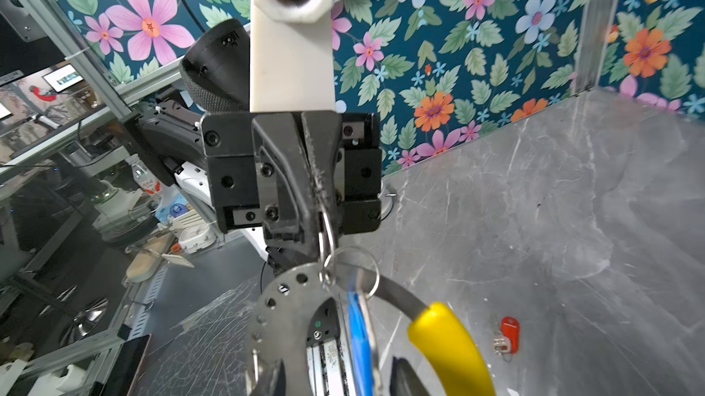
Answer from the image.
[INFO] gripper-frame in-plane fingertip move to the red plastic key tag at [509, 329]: 23.7 cm right, then 21.8 cm down
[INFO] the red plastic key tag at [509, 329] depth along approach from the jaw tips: 21.0 cm
